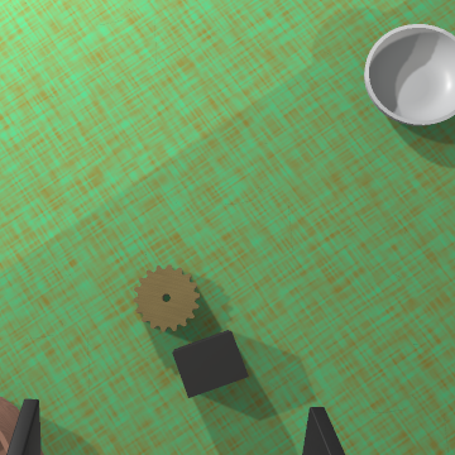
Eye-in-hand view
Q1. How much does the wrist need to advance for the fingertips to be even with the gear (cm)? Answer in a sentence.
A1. The gear lies ahead of the gripper tips, along the gripper axis, by 25.2 centimetres.

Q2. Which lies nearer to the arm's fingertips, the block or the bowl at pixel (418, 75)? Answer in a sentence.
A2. Between the block and the bowl, the closer to the fingers is the block.

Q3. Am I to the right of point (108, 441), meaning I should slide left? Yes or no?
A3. yes

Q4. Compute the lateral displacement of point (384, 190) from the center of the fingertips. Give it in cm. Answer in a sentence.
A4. Taken left-right from the claw, point (384, 190) is located 17.7 centimetres right.

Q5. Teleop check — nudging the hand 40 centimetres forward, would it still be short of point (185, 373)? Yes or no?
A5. no

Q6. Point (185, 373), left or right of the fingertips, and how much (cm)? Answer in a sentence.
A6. In the left-right direction, point (185, 373) is displaced from the claw by 1.9 centimetres right.

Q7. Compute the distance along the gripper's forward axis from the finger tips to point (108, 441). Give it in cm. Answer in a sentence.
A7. For the fingertips to be even with point (108, 441), the arm must advance 22.1 centimetres.

